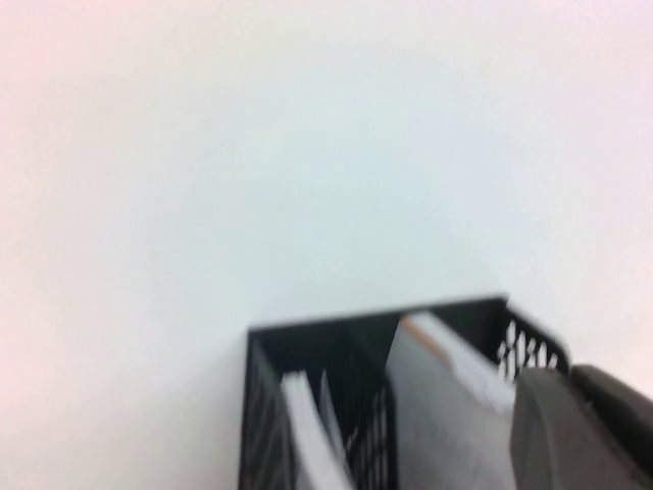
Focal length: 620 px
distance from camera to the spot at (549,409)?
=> The camera is 9.4cm from the spot at (549,409).
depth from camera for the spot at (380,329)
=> Its depth is about 50.2cm.
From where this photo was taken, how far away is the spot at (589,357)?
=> About 66.9cm.
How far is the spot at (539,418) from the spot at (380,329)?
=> They're about 40.8cm apart.
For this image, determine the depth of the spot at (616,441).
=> Approximately 8.8cm.
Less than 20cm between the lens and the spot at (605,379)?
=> yes
